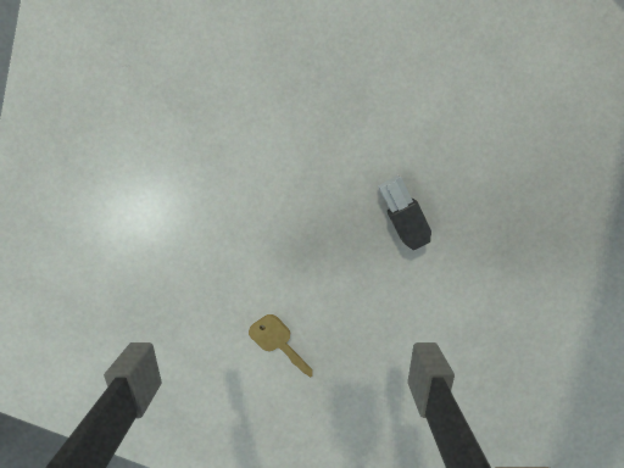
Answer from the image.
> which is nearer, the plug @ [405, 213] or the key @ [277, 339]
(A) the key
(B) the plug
(B) the plug
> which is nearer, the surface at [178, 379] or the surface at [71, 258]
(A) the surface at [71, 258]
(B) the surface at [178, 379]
(A) the surface at [71, 258]
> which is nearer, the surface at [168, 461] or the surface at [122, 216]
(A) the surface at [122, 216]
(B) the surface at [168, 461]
(A) the surface at [122, 216]
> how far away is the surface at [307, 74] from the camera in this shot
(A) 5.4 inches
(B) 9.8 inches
(A) 5.4 inches
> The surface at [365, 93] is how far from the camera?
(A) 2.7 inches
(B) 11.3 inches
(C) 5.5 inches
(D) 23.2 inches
(C) 5.5 inches
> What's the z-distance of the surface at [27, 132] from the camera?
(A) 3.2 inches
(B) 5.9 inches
(B) 5.9 inches
